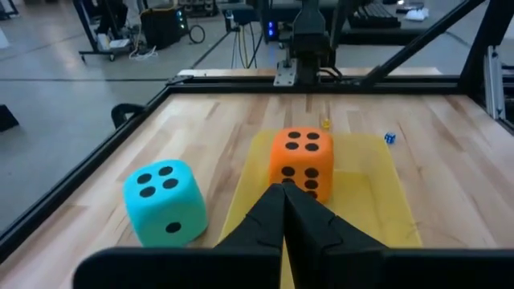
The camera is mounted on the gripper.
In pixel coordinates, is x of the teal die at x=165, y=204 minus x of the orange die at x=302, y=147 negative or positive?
negative
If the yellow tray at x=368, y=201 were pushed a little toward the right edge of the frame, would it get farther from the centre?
yes
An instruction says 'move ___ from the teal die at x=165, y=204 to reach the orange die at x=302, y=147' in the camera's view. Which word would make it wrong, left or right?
left
